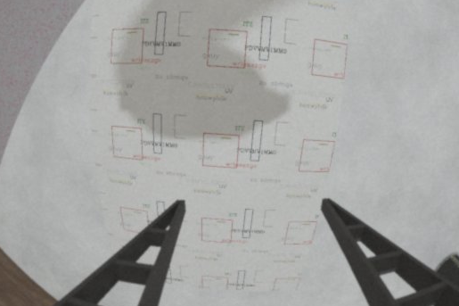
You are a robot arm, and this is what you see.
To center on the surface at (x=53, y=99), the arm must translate left.
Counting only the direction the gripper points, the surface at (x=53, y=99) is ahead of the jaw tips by 0.102 meters.
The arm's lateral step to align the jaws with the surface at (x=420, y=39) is 0.160 meters to the right.
